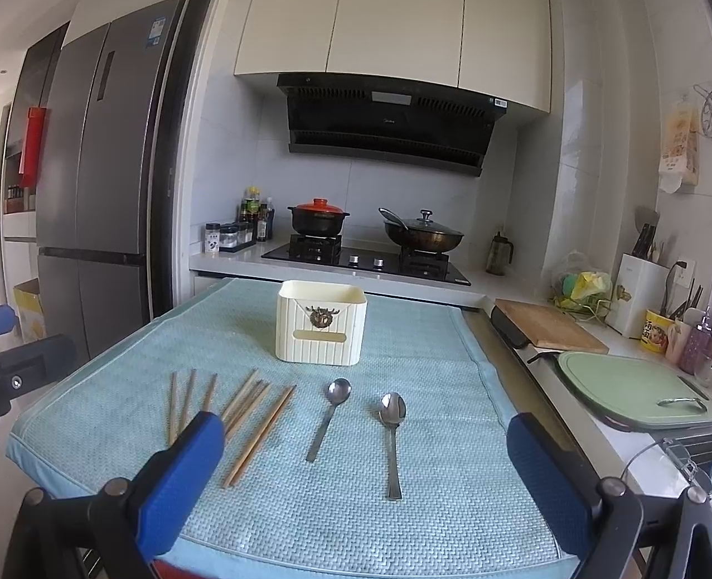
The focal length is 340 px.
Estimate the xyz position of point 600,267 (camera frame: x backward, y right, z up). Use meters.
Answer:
(-0.959, 0.839, 0.090)

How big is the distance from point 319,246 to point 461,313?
1.973 feet

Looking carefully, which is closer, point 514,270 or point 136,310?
point 136,310

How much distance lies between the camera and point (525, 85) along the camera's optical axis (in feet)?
3.405

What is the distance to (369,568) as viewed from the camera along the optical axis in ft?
0.786

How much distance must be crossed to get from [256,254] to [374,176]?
68.8cm

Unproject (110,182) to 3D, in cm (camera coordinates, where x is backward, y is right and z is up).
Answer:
(-101.8, -94.0, 42.7)

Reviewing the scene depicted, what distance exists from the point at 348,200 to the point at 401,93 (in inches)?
23.19

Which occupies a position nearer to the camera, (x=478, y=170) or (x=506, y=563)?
(x=506, y=563)

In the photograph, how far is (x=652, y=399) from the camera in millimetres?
419

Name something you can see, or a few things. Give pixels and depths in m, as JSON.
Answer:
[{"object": "light blue mat", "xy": [425, 517], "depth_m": 0.306}, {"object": "red-lidded pot", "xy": [318, 219], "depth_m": 1.293}, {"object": "green cutting board", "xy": [637, 389], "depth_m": 0.459}, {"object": "wooden board", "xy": [547, 325], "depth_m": 0.749}, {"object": "cream ribbed holder box", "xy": [321, 327], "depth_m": 0.605}, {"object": "wok", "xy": [422, 236], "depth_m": 1.209}]

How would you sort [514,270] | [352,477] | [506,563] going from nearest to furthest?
[506,563]
[352,477]
[514,270]

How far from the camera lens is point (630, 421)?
362 mm

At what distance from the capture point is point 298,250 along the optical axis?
4.304 feet

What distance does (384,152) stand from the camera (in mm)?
1430

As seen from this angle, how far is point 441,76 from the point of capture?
1.068 meters

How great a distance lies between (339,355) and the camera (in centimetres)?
62.5

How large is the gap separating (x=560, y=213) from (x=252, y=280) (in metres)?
1.095
